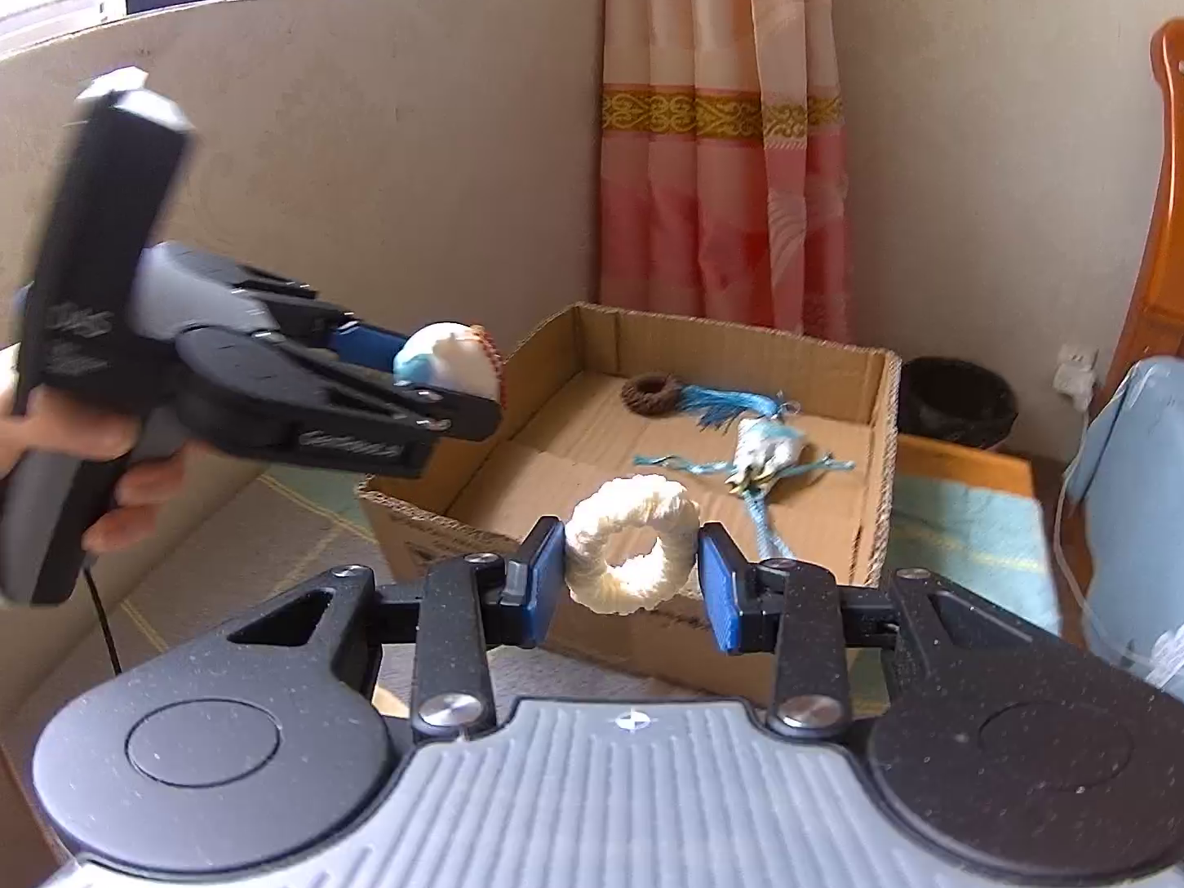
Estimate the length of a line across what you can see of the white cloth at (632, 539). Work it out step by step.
Real span ~ 3.1 cm
Edges: (632, 477), (632, 612)
Span in pixels = 612 - 477 = 135 px
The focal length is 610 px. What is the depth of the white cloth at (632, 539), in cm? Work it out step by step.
Distance = focal length * real span / span in pixels = 610 * 3.1 / 135 = 14.0 cm
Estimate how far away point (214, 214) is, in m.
0.344
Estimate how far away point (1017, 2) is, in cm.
74.0
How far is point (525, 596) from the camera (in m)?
0.096
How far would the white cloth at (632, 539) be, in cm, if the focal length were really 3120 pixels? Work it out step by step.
Distance = focal length * real span / span in pixels = 3120 * 3.1 / 135 = 71.6 cm
